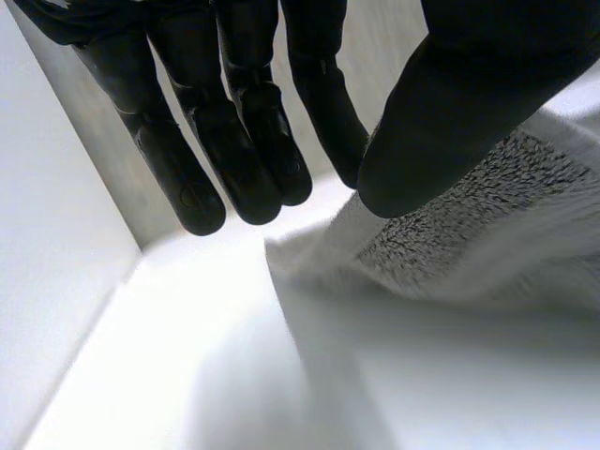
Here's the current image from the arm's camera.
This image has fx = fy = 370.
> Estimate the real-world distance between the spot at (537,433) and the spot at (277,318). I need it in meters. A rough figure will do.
Roughly 0.21 m in a straight line.
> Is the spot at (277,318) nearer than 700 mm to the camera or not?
yep
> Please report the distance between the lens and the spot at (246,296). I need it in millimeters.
Approximately 381 mm.
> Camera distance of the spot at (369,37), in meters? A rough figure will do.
It's 0.65 m away.
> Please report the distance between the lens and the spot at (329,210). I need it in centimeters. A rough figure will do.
Its depth is about 53 cm.
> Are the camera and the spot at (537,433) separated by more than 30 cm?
nope
